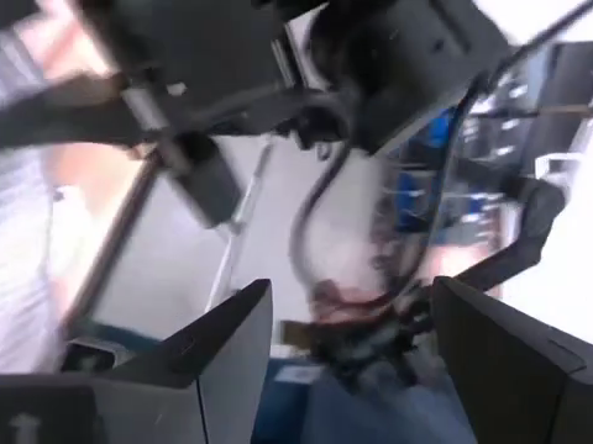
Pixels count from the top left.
**Question:** Which is the closer of the two, point 213,413 or point 54,204?
**Answer:** Point 213,413

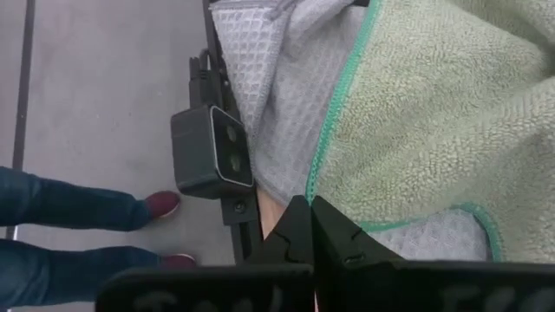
**Question:** Which is the closer of the two, point 389,158 or point 2,125?
**Answer:** Point 389,158

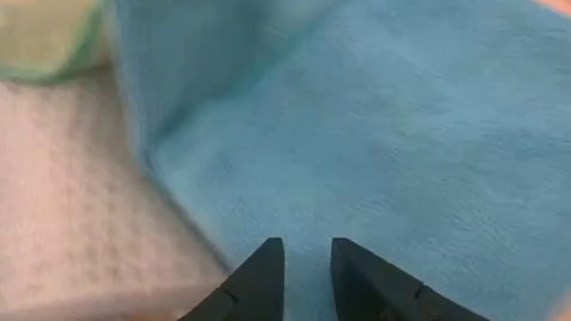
**Question:** Which is the closer of the two, point 215,234 or point 7,162?
**Answer:** Point 215,234

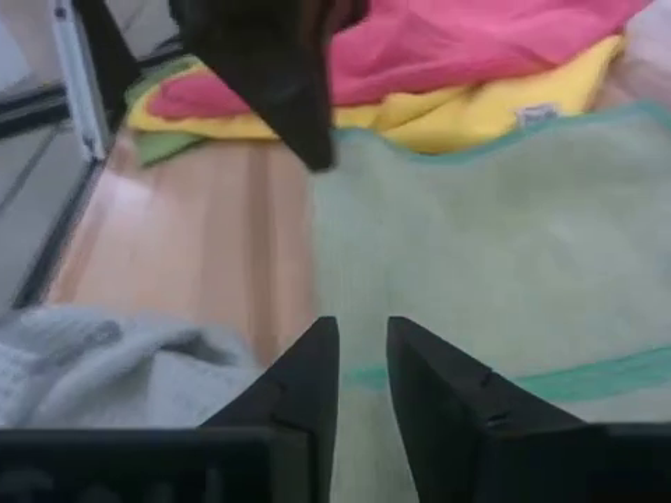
**Question:** Which is the closer of the two, point 371,252 or point 151,87?
**Answer:** Point 371,252

